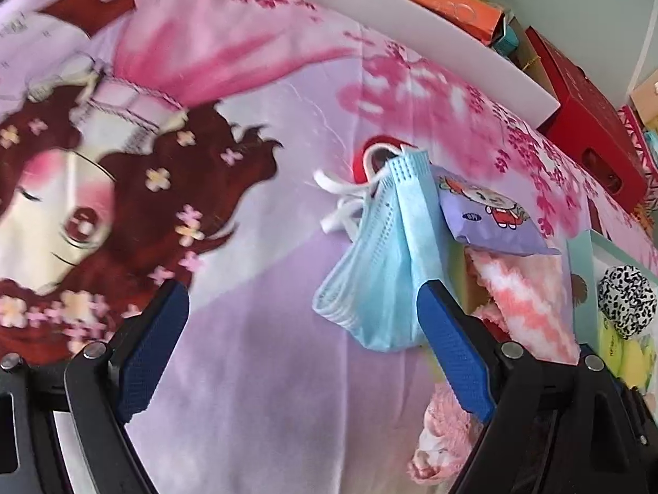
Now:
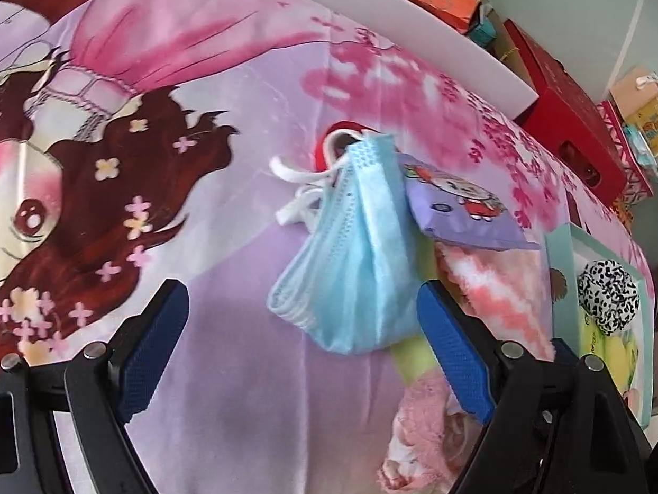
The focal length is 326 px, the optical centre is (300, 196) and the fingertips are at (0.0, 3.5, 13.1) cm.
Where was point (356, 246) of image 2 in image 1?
[395, 252]
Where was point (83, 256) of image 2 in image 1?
[136, 261]
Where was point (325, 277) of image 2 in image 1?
[366, 281]
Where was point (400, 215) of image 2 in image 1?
[434, 224]
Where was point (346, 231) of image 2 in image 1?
[385, 238]
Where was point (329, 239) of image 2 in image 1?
[370, 245]
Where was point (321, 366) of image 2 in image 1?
[361, 363]
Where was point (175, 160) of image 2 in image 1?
[224, 171]
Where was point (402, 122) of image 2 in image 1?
[432, 134]
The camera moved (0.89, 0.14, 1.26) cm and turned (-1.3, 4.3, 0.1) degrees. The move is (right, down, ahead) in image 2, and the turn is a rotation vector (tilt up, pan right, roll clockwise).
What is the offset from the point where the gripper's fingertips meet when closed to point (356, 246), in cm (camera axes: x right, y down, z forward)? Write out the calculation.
Match in image 1: (395, 252)
Lens distortion: too large to triangulate
Estimated depth ~ 12.5 cm
Right of the camera = (x - centre x) * depth / focal length = (356 - 300) * 12.5 / 326 = 2.1 cm
Down from the camera = (y - centre y) * depth / focal length = (246 - 196) * 12.5 / 326 = 1.9 cm
From the fingertips = (right, down, depth) - fingertips = (2.1, 1.9, 12.5) - (0.0, 3.5, 13.1) = (2.1, -1.6, -0.6) cm
Between the fingers? maybe
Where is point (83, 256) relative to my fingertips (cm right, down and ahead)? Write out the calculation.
Match in image 1: (136, 261)
Lens distortion: too large to triangulate
Estimated depth ~ 11.8 cm
Right of the camera ~ -9.5 cm
Down from the camera ~ 2.6 cm
From the fingertips = (right, down, depth) - fingertips = (-9.5, 2.6, 11.8) - (0.0, 3.5, 13.1) = (-9.5, -0.9, -1.3) cm
Between the fingers? no
